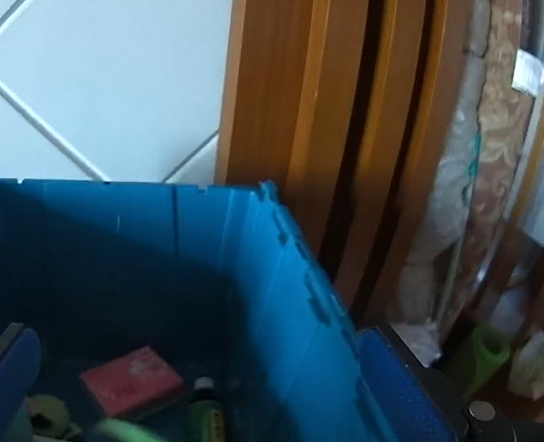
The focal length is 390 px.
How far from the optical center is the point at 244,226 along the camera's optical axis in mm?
487

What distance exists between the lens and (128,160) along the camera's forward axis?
655 millimetres

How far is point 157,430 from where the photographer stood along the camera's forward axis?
44.3 cm

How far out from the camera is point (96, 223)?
44.2 centimetres

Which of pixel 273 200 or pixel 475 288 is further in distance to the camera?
pixel 475 288

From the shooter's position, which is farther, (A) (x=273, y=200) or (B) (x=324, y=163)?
(B) (x=324, y=163)

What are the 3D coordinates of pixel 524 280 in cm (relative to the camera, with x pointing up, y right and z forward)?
(-21.8, 94.7, 121.7)

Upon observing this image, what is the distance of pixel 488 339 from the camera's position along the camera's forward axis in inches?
40.89

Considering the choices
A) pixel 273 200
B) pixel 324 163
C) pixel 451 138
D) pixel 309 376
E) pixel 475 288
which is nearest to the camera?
pixel 309 376

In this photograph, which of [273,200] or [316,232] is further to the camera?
[316,232]

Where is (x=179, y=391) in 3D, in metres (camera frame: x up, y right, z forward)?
(-0.230, -0.116, 0.478)

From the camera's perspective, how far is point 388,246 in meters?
0.872

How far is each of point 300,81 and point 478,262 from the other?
725 millimetres

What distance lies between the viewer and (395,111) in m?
0.683

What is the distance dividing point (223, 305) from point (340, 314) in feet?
0.936

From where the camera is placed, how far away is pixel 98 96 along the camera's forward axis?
577mm

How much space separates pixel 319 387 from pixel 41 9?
2.062 ft

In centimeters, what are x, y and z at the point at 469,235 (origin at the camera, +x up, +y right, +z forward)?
(-3.9, 51.9, 92.5)

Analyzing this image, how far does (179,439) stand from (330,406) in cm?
29.2

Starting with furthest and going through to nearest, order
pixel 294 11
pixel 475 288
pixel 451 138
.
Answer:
pixel 475 288 → pixel 451 138 → pixel 294 11

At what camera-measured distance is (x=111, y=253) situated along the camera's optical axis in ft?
1.517

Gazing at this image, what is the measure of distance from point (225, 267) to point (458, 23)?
665 mm

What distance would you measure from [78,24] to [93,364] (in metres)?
0.536
